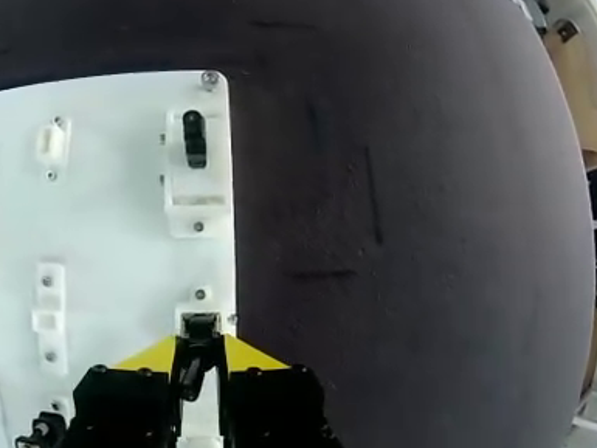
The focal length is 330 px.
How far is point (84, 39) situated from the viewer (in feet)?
0.496

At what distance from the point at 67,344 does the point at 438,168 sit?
0.244 m

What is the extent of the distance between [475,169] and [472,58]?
0.116 metres

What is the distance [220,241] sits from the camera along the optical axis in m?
0.153

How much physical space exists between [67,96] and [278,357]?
0.607ft

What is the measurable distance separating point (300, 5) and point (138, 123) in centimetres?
14.4

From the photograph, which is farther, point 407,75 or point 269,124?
point 407,75

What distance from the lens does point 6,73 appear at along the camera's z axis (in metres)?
0.133

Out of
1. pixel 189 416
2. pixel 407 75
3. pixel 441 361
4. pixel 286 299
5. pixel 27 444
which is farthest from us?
pixel 407 75

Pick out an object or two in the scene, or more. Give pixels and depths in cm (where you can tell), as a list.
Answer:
- small socket (199, 321): 11.3 cm
- white board (109, 231): 13.9 cm
- connector (193, 375)

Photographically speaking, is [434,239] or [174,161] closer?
[174,161]

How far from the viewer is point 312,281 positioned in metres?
0.172

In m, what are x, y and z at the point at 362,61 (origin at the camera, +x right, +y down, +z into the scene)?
(0.049, -0.109, 0.203)

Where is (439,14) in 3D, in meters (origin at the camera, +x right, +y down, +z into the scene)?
(0.148, -0.190, 0.244)

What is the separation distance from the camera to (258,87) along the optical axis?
178 mm

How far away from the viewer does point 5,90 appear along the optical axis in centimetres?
12.6

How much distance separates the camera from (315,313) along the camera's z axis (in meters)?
0.171

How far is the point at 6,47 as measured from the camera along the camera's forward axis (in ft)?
0.437
